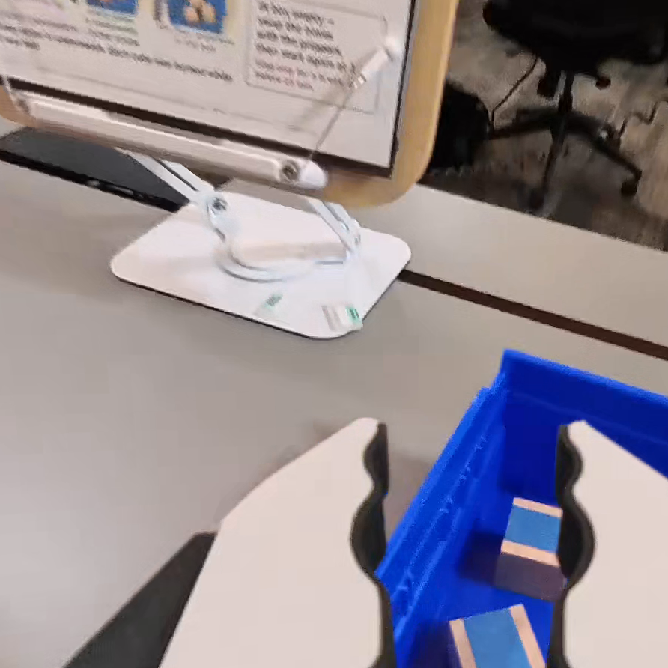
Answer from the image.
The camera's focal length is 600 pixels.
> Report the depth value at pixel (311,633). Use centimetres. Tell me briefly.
From the viewpoint of this photo, pixel (311,633) is 7.4 centimetres away.
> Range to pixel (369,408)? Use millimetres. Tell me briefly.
In this image, the depth of pixel (369,408) is roughly 446 millimetres.
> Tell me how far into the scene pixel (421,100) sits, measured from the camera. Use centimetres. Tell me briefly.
The camera is separated from pixel (421,100) by 38.7 centimetres.
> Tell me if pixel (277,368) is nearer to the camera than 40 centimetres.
nope
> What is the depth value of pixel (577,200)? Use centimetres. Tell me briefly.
Pixel (577,200) lies at roughly 219.3 centimetres from the camera.
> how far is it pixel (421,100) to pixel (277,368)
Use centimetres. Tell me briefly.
The distance of pixel (421,100) from pixel (277,368) is about 21.3 centimetres.
